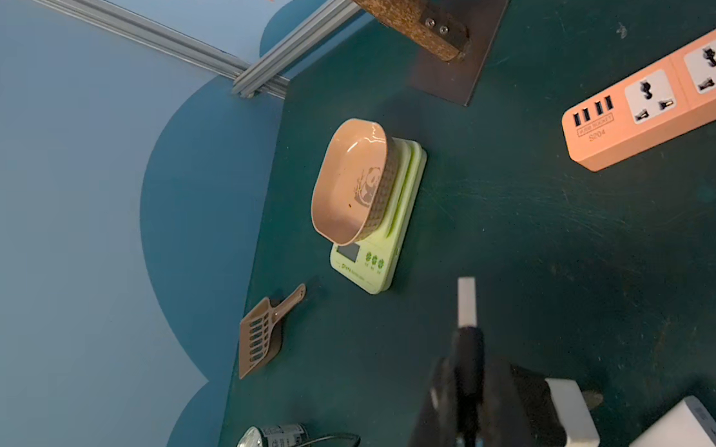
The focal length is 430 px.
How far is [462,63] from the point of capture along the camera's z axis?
20.56 inches

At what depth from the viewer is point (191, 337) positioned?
0.92m

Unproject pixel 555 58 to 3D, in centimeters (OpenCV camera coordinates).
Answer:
(20.5, -15.9, 40.4)

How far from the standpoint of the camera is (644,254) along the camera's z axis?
12.15 inches

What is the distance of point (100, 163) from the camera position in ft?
2.84

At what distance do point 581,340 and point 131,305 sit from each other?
0.76 meters

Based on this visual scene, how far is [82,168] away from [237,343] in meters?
0.39

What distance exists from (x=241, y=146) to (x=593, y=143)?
2.611 feet

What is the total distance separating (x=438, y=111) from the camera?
1.802 feet

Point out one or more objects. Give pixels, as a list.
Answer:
- small tin (269,443)

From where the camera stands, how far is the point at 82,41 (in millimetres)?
864

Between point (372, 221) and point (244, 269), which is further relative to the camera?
point (244, 269)

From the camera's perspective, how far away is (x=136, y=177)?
2.923 feet

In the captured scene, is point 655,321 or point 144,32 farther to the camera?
point 144,32

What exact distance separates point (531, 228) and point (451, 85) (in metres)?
0.22

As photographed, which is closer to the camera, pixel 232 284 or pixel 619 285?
pixel 619 285

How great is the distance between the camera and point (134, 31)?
2.869 ft

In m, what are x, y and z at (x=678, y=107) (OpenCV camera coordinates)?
(0.235, -0.077, 0.269)
